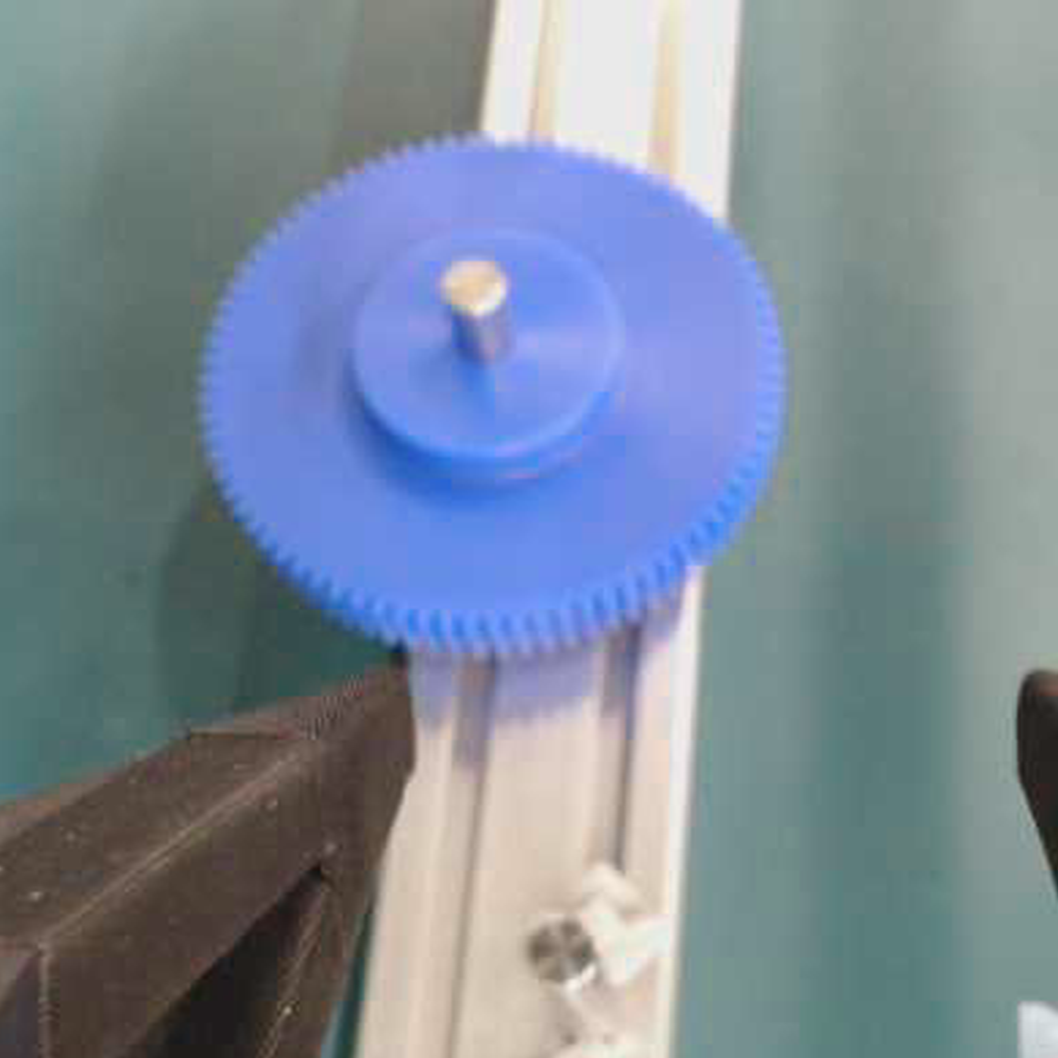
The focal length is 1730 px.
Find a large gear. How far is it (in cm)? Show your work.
Position in the image: (458, 501)
Edges: (204, 366), (780, 430)
Apparent size = √((780 - 204)² + (430 - 366)²) = 580 px
Actual size ≈ 12.5 cm
Distance = focal length × actual size / apparent size = 1730 × 12.5 / 580 = 37.3 cm
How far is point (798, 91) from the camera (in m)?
0.488
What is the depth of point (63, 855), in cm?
10.9
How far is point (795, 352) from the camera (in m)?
0.447
